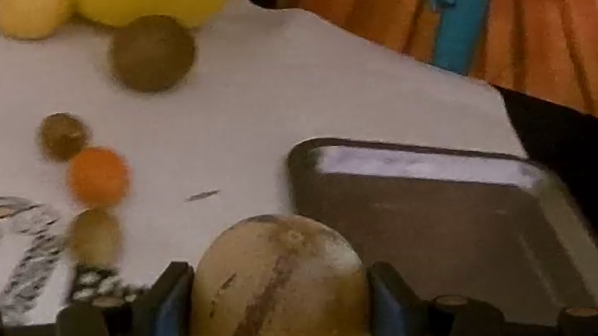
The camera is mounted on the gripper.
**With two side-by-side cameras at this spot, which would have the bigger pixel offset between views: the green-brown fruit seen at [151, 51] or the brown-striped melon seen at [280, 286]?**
the brown-striped melon

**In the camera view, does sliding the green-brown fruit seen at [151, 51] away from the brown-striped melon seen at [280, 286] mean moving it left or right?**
left

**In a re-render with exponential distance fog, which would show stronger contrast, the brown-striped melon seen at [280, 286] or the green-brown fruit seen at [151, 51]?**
the brown-striped melon

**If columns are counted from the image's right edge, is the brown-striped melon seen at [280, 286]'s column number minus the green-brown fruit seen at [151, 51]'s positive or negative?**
negative

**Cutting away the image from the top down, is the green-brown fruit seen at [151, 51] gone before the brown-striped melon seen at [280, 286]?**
yes

